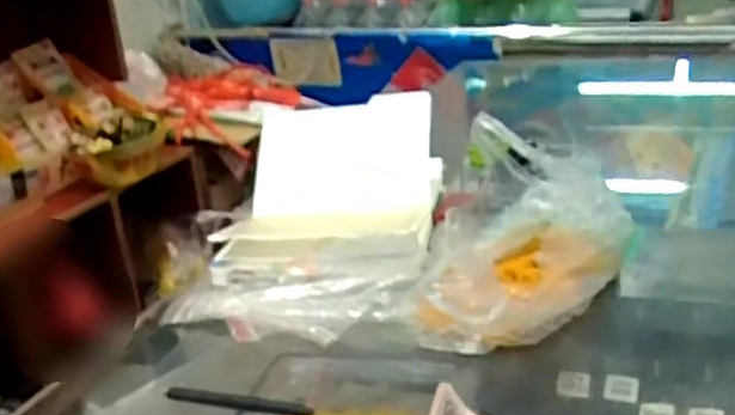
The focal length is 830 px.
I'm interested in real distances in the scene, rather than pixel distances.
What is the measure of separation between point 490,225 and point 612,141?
0.897m

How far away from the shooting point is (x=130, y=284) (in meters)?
1.911

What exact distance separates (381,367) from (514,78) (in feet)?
3.882

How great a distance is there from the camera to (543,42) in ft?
7.020

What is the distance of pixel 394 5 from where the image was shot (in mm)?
2908

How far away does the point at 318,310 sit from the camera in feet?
2.534

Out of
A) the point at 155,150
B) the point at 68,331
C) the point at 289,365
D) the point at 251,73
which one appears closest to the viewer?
the point at 289,365

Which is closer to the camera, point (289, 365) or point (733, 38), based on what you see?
point (289, 365)

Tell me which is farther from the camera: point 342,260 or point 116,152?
point 116,152

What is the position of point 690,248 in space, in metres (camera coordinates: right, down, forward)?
(0.421, 0.054, 1.061)

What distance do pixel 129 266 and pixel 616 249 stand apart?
4.830 ft

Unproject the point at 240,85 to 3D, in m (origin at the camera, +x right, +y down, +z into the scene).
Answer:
(-0.367, -0.356, 2.462)

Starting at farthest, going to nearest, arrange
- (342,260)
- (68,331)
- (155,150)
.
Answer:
(155,150) > (68,331) > (342,260)

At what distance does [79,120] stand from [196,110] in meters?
0.376

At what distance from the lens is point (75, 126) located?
200.1cm

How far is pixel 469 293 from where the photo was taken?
68.7 cm

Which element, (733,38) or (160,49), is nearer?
(733,38)

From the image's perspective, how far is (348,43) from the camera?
2611mm

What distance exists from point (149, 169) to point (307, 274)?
1.252m

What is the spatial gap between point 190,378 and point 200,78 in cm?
97.4

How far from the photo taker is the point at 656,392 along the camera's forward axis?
0.779 metres

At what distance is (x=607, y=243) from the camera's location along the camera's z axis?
69.6 cm

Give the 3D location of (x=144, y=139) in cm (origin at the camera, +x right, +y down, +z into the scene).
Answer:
(-50.5, -15.6, 194.6)
